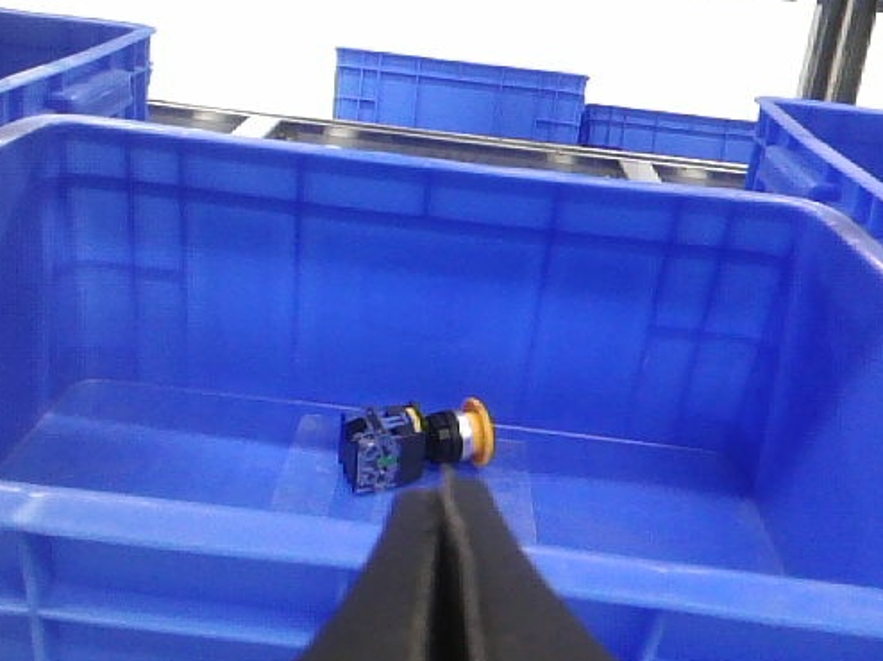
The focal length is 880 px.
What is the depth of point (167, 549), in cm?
18.7
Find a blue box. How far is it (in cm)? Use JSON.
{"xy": [381, 88], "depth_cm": 149.1}
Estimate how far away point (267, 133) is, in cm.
106.5
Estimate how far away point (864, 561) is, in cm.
36.8
